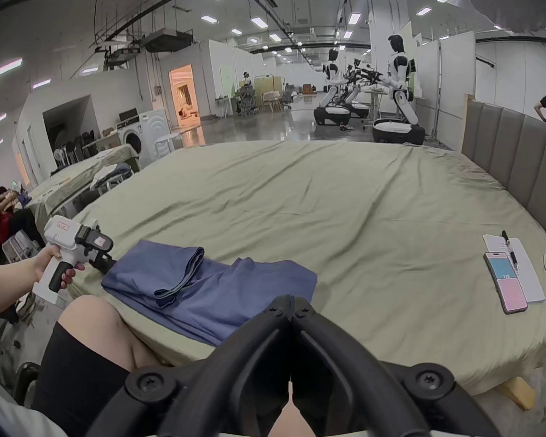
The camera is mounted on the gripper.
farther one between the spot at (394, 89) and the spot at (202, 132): The spot at (202, 132)
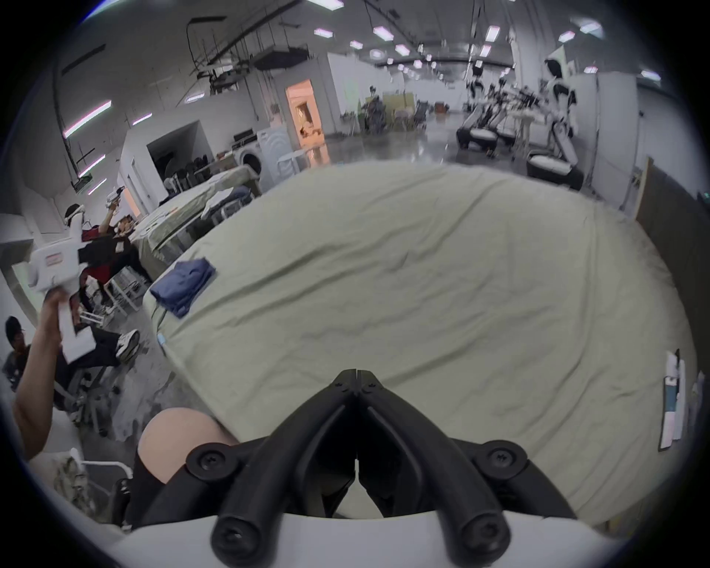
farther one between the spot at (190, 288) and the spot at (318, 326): The spot at (190, 288)
